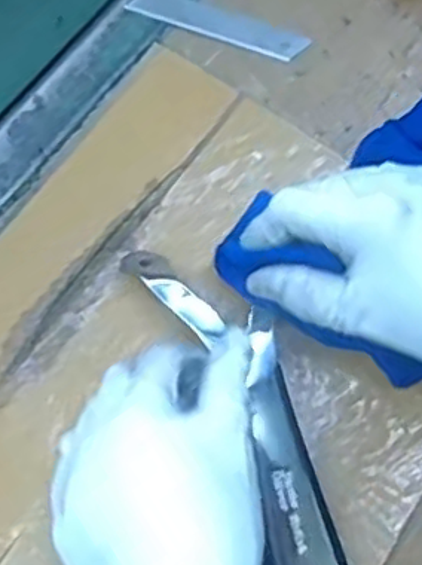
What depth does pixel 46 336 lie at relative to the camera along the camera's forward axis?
1.353 feet

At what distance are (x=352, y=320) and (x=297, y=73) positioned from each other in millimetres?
167

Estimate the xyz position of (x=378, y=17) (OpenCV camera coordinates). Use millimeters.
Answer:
(96, -152, 465)

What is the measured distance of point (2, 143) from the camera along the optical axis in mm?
440

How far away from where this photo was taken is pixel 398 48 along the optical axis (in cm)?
46.0

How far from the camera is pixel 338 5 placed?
1.536 ft

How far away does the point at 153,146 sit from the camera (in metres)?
0.665

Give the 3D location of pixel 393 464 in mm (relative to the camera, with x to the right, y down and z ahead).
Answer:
(85, 84, 397)

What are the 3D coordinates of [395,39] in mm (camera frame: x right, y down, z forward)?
(105, -138, 462)

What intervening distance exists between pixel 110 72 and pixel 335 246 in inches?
7.03

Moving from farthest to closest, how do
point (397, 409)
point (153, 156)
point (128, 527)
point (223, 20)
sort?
1. point (153, 156)
2. point (223, 20)
3. point (397, 409)
4. point (128, 527)

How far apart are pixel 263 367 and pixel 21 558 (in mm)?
139

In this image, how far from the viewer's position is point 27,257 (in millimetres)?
644

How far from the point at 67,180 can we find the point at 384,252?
37.0 cm

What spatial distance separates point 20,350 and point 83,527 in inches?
4.13

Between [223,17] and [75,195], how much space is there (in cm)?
24.0

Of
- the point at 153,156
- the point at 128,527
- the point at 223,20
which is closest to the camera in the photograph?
the point at 128,527

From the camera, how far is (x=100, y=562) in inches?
13.15

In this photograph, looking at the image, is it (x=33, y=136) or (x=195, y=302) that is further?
(x=33, y=136)

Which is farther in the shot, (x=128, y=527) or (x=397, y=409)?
(x=397, y=409)

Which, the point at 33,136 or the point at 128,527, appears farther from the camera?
the point at 33,136

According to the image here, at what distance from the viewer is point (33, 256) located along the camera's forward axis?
0.647 m

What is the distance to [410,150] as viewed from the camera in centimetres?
40.1
